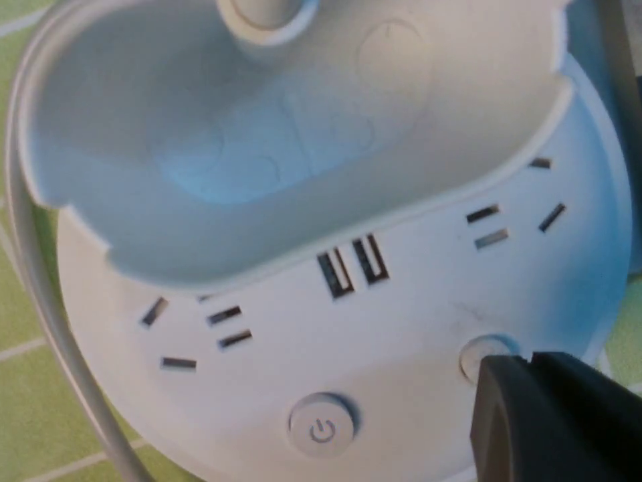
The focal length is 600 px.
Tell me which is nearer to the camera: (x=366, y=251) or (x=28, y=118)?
(x=28, y=118)

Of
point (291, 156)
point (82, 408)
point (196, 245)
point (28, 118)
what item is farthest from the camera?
point (82, 408)

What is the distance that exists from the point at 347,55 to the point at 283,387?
0.247 feet

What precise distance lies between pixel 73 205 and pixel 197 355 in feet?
0.222

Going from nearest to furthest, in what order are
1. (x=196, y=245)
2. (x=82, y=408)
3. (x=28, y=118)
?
(x=28, y=118)
(x=196, y=245)
(x=82, y=408)

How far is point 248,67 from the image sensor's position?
0.126 metres

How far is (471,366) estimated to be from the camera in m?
0.142

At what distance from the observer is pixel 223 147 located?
0.129m

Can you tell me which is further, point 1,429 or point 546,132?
point 1,429

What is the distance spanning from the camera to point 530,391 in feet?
0.333

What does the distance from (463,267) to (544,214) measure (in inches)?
0.83

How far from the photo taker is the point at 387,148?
131 millimetres

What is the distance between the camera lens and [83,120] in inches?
3.28

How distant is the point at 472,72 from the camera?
4.09 inches

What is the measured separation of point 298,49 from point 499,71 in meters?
0.048

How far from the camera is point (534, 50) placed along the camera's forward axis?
0.082 meters

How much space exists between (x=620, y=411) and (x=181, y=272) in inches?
2.83

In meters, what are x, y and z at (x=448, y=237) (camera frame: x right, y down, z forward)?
(0.028, -0.001, 0.137)

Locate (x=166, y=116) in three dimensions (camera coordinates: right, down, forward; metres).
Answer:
(-0.032, -0.026, 0.124)

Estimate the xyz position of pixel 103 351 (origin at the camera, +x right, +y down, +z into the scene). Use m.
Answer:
(-0.049, 0.025, 0.136)

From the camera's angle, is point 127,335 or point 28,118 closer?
point 28,118

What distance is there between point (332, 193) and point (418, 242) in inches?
1.09

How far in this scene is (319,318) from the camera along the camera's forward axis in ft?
0.452
